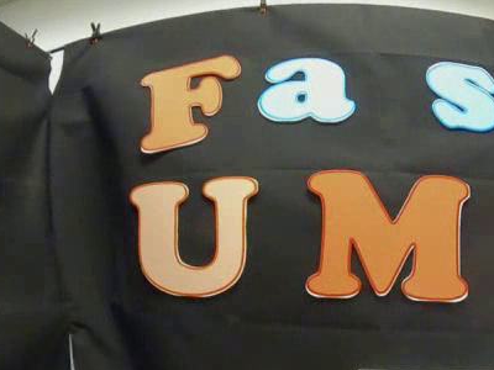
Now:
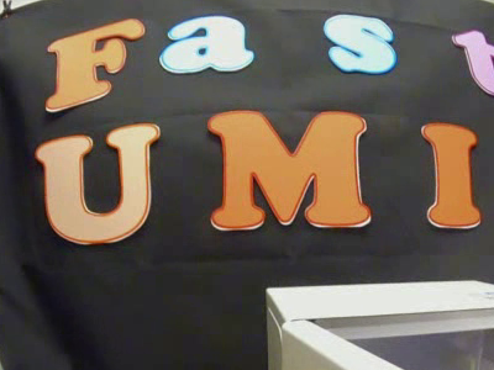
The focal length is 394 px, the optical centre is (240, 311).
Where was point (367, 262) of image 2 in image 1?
[459, 338]
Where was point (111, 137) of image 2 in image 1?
[208, 188]
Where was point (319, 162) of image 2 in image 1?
[419, 230]
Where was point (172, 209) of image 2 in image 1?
[266, 268]
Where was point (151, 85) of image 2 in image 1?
[248, 132]
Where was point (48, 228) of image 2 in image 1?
[140, 275]
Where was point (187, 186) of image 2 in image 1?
[283, 246]
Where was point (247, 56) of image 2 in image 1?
[348, 106]
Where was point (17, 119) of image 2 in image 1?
[111, 153]
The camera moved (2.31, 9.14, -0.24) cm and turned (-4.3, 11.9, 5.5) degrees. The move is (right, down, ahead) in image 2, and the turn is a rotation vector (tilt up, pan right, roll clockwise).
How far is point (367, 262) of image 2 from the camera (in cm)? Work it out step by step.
Match in image 1: (459, 338)
Lens distortion: too large to triangulate
Depth ≈ 87.5 cm
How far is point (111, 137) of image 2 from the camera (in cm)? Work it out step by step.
Match in image 1: (208, 188)
Lens distortion: too large to triangulate
Depth ≈ 83.1 cm
